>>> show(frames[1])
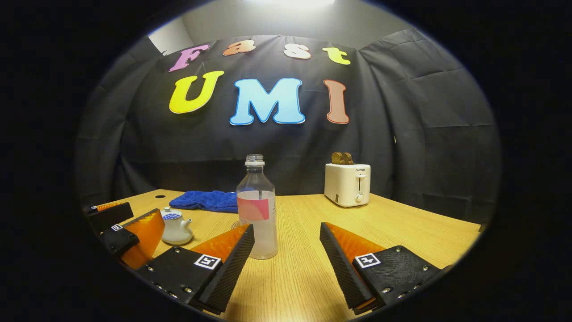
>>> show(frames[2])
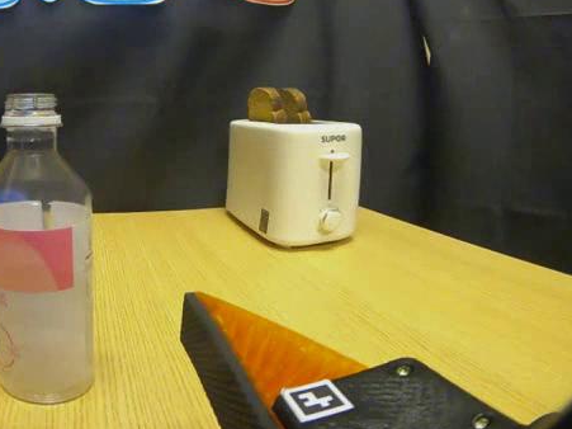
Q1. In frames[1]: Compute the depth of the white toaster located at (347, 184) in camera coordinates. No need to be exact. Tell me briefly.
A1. About 17 inches from the camera.

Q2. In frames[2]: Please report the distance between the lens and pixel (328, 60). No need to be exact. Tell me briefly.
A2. That's 28 inches.

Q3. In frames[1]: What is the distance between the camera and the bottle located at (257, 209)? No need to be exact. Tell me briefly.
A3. Roughly 7 inches.

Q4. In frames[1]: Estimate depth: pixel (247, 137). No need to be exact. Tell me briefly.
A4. Roughly 26 inches from the viewpoint.

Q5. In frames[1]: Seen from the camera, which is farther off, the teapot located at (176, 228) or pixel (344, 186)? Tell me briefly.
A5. pixel (344, 186)

